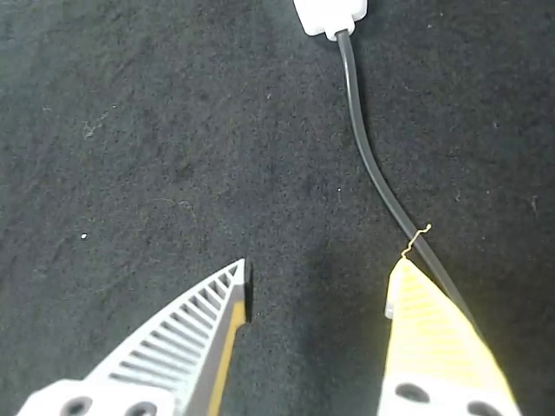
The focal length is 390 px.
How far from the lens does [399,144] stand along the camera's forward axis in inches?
6.27

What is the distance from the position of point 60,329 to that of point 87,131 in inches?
3.75

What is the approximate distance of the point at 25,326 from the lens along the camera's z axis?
18.1cm

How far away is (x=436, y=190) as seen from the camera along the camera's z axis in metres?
0.151

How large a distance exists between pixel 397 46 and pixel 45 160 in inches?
6.96

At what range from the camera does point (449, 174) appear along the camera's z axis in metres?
0.152

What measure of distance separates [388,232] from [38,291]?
0.520ft

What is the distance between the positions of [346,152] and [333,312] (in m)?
0.064

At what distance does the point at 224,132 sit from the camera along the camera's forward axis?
180 millimetres

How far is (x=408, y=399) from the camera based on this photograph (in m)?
0.074

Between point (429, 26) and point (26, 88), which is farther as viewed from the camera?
point (26, 88)

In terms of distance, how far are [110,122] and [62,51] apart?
57 millimetres

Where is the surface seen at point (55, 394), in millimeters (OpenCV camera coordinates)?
(-39, 35, 72)

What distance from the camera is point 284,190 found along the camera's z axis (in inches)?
6.54

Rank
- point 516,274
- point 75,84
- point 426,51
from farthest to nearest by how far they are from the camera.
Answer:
point 75,84 → point 426,51 → point 516,274

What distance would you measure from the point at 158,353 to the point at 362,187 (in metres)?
0.102

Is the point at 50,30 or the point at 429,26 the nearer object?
the point at 429,26

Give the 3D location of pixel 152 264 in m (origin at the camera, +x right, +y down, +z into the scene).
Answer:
(-0.051, 0.027, 0.173)

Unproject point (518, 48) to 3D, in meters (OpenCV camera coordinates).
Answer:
(0.100, -0.062, 0.157)

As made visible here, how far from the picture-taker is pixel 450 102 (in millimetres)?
158

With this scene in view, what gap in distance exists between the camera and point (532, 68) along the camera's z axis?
0.154 metres

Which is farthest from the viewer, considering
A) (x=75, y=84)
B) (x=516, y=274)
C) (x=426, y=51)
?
(x=75, y=84)
